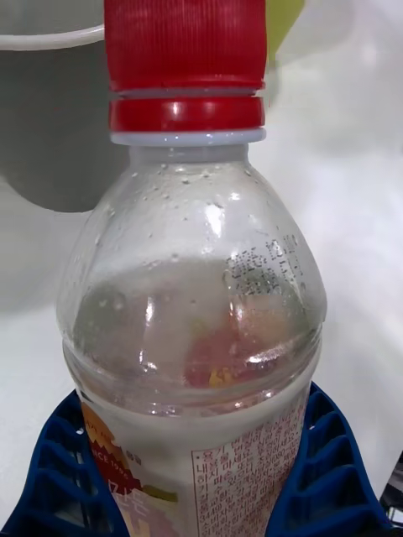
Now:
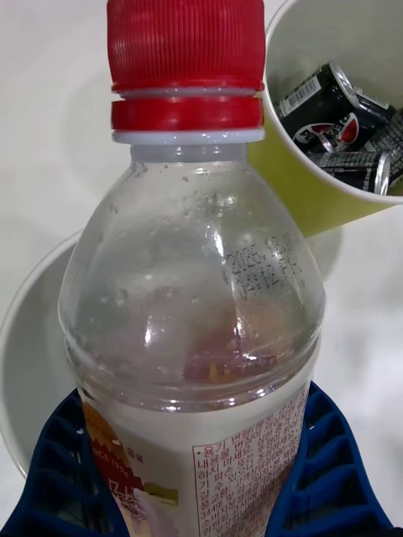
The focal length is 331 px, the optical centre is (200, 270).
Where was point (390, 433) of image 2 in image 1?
[328, 276]
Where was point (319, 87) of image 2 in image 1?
out of view
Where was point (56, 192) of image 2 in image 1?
out of view
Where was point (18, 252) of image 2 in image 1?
out of view
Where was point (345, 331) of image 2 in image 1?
[282, 170]
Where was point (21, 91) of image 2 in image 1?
out of view
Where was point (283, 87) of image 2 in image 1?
out of view
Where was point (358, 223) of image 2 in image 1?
[299, 78]
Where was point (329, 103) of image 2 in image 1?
out of view
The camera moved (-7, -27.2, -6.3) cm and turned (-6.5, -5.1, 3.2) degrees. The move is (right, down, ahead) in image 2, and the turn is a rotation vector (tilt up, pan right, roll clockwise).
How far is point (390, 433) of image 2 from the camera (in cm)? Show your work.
Same point in image 1: (328, 276)
Lens distortion: small
Without the rotation = (328, 276) rotated by (6.5, 5.1, -3.2) degrees = (363, 229)
Disparity in y = 229 − 433 = -204 px
Pixels from centre = 229 − 270 = -41 px
Depth = (focal length × move down − pixels from centre × move ahead) / disparity = (331 × (-27.2) − (-41) × (-6.3)) / (-204) = (-9003.2 − 258.3) / (-204) = -9261.5 / (-204) = 45.4 cm
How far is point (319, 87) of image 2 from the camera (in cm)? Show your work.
Same point in image 1: out of view, so can't triangulate
Estimated depth ≈ 28.7 cm
